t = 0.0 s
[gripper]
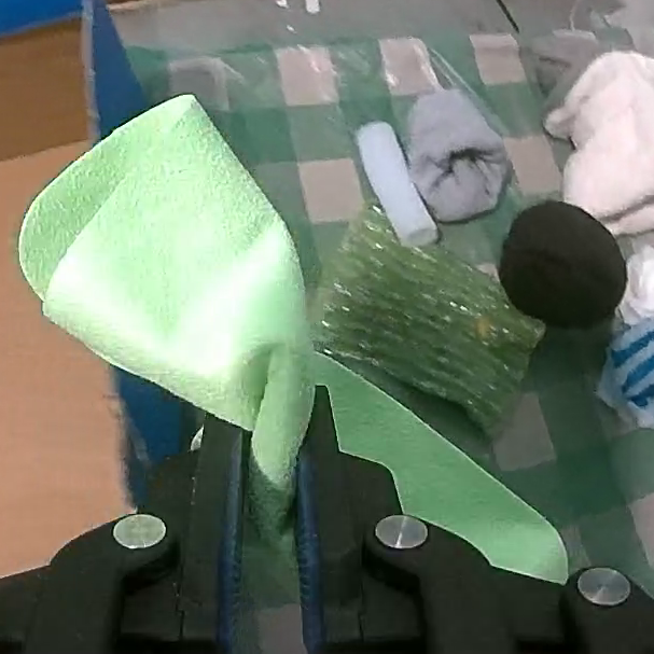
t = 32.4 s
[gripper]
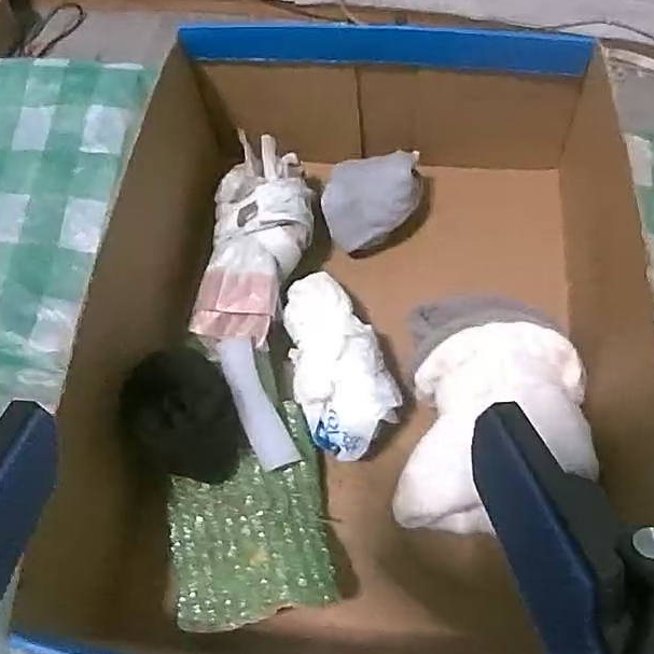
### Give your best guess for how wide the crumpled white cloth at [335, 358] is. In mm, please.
45 millimetres

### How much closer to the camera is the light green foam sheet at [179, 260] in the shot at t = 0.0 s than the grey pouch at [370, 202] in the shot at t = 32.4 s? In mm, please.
244 millimetres

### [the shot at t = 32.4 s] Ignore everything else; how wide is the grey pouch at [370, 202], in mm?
57 millimetres

